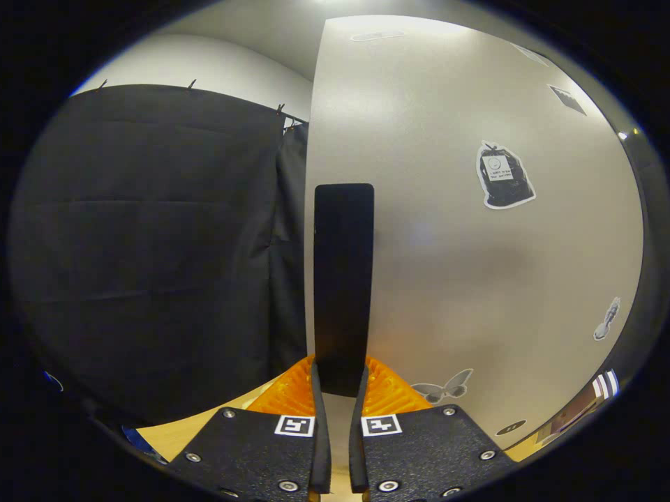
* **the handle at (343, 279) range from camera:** 123 millimetres
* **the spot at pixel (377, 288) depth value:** 157 millimetres
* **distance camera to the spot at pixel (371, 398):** 87 millimetres
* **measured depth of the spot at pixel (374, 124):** 156 millimetres
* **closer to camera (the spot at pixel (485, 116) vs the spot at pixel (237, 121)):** the spot at pixel (485, 116)
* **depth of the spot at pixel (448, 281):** 142 millimetres
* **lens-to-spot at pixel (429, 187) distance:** 145 millimetres
